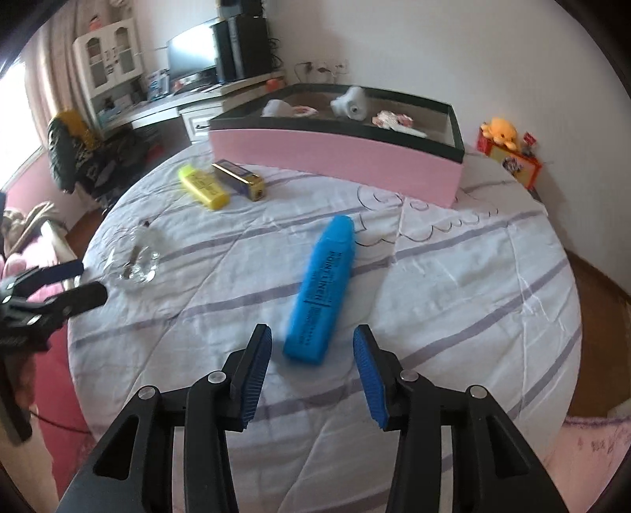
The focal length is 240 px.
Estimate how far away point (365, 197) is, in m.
0.20
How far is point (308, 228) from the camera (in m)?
0.18
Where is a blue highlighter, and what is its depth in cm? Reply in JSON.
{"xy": [320, 296], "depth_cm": 12.5}
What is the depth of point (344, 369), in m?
0.11
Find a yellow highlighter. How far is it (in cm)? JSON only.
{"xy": [200, 184], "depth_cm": 21.4}
